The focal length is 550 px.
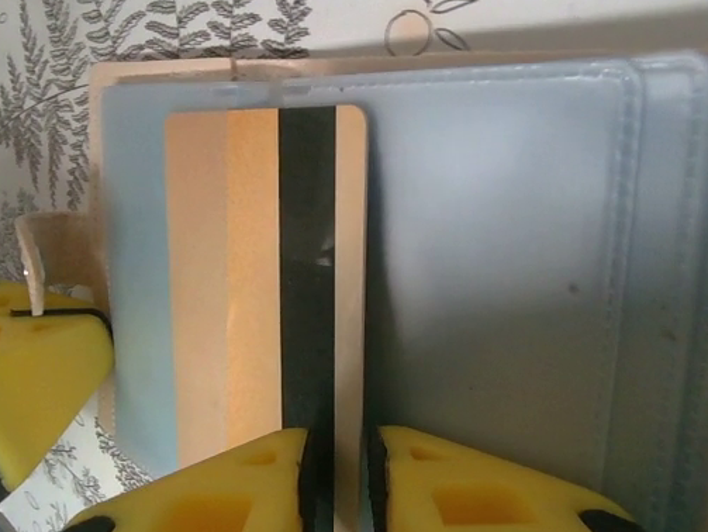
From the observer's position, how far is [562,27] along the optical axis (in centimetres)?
7.4

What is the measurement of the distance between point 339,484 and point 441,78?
0.067 metres

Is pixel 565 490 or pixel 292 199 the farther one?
pixel 292 199

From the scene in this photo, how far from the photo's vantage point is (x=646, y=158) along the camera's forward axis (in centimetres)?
6.6

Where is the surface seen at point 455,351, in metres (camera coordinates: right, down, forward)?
(0.015, 0.013, 0.084)

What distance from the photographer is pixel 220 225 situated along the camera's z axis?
10.1 centimetres

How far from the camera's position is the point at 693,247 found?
0.218 feet

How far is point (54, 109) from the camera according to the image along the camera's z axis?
0.162 m

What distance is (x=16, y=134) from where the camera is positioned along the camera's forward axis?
0.180m

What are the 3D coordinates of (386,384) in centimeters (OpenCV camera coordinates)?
(0.5, 2.0, 9.3)

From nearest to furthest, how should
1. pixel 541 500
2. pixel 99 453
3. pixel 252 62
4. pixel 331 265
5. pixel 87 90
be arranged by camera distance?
pixel 541 500
pixel 331 265
pixel 252 62
pixel 87 90
pixel 99 453

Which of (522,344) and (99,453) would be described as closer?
(522,344)

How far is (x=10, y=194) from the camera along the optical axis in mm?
190

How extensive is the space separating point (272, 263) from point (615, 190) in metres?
0.054

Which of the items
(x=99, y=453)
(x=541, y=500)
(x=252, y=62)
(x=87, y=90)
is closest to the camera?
(x=541, y=500)

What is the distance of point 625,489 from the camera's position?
0.243ft

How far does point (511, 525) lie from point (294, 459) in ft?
0.098

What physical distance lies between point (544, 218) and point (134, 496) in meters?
0.063

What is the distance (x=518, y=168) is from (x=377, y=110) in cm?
2.5

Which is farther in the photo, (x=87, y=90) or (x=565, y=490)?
(x=87, y=90)

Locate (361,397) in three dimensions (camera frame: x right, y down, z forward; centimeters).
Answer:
(0.1, 2.1, 8.9)

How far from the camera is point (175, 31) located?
12.3 cm

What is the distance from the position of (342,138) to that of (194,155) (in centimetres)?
3.5
